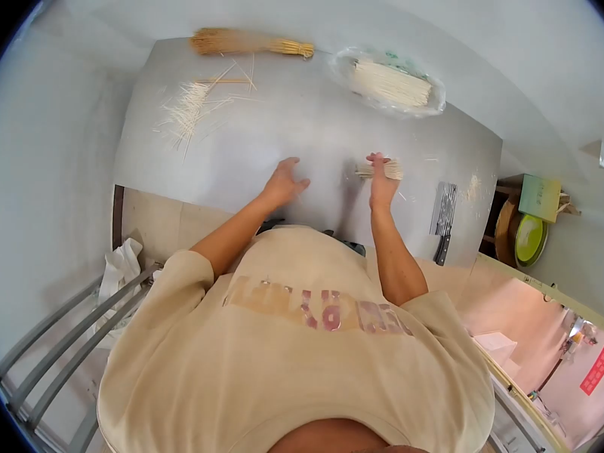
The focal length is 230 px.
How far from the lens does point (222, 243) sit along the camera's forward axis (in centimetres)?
40.1

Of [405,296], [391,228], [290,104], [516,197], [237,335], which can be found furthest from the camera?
[516,197]

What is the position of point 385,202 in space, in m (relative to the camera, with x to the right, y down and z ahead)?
(0.190, -0.055, 0.508)

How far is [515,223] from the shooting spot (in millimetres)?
1014

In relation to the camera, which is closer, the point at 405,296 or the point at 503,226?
the point at 405,296

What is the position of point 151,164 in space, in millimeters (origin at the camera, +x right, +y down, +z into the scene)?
(-512, -208, 645)

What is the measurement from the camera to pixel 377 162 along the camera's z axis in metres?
0.51

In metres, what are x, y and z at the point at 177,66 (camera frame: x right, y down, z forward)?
(-0.428, -0.535, 0.560)

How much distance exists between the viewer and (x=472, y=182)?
68.7cm

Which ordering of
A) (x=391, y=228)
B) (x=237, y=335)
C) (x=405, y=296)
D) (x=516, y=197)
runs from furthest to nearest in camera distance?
(x=516, y=197) > (x=391, y=228) > (x=405, y=296) > (x=237, y=335)

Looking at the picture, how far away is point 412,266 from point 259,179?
1.668 ft

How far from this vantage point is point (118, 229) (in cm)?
131.9

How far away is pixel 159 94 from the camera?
23.20 inches

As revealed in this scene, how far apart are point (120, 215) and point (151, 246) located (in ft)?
1.19

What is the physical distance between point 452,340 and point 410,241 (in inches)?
47.01

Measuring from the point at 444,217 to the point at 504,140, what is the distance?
486mm

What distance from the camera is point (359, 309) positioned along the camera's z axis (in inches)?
11.21

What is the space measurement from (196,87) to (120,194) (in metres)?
1.20

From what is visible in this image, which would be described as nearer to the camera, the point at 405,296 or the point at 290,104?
the point at 405,296

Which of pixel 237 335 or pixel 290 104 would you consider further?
pixel 290 104

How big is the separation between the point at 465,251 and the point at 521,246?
2.828ft

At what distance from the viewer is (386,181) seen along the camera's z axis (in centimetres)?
49.9

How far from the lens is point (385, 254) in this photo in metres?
0.47
